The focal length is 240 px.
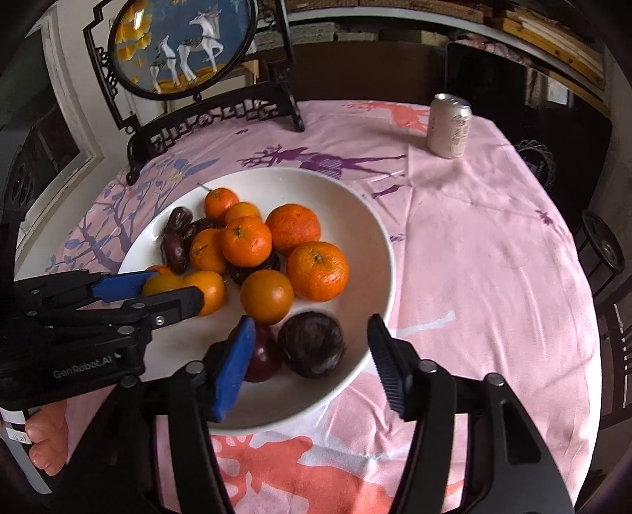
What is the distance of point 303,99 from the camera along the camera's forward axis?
94.1 centimetres

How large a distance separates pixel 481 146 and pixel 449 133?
0.114m

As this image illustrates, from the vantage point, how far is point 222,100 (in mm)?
377

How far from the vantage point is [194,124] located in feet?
1.327

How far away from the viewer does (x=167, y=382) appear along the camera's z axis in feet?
0.224

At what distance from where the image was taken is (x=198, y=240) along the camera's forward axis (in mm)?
183

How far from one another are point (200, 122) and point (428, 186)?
17.54 inches

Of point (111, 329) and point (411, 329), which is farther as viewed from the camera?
point (411, 329)

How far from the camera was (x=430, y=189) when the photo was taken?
0.238 m

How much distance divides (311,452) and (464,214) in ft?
0.833

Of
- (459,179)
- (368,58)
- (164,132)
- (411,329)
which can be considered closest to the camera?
(411,329)

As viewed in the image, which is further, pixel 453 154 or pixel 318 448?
pixel 453 154

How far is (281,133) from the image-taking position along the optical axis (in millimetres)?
390

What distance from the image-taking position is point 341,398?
141 millimetres

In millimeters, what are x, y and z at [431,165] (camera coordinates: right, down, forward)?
(160, -125, 284)

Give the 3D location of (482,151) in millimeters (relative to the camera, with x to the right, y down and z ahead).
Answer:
(282, -176, 301)

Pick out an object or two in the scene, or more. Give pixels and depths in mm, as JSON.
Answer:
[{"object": "drink can", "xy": [450, 127], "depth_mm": 257}, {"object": "red plum", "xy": [263, 358], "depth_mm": 131}, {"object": "dark round fruit", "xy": [312, 344], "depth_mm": 130}]

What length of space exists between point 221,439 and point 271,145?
0.385m
